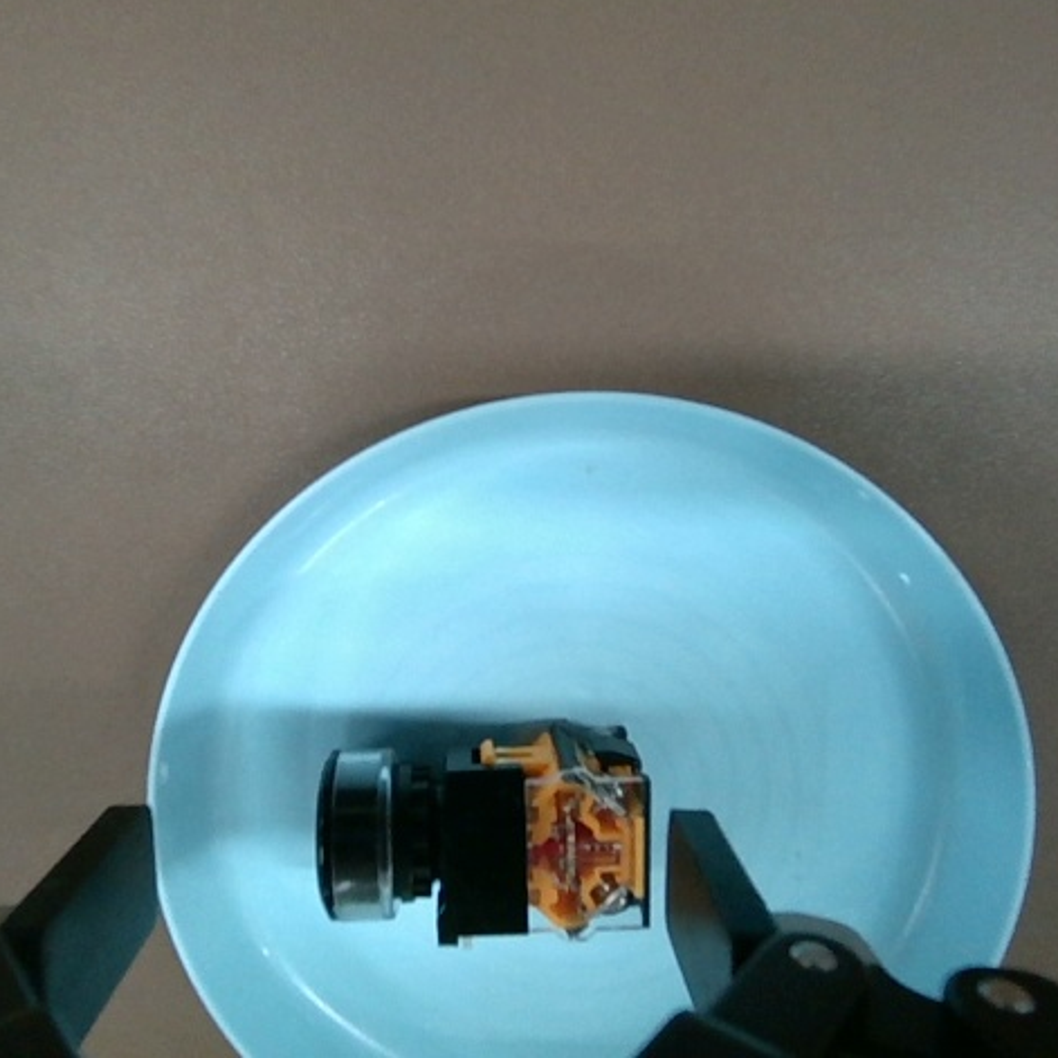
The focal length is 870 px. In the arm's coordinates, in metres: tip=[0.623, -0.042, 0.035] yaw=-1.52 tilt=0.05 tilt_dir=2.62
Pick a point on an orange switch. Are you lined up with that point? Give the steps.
Orange switch: at (495, 836)
Where the gripper would land: (415, 833)
Error right in the image ≈ 0.016 m
Error up in the image ≈ -0.001 m
Image right, in the arm's axes = (cos(yaw), sin(yaw)) = (cos(-1.52), sin(-1.52)) = (0.051, -0.999)
Image up, in the arm's axes = (-sin(yaw), cos(yaw)) = (0.999, 0.051)
Move = error right · image right + error up · image up = 0.016 · (0.051, -0.999) + (-0.001) · (0.999, 0.051) = (0.000, -0.016) m
Target = tip + move = (0.623, -0.042) + (0.000, -0.016) = (0.623, -0.058) m
Distance to move = √(0.000² + (-0.016)²) = 0.016 m
Lined up (within 0.02 m)? 0.016 < 0.02, so yes
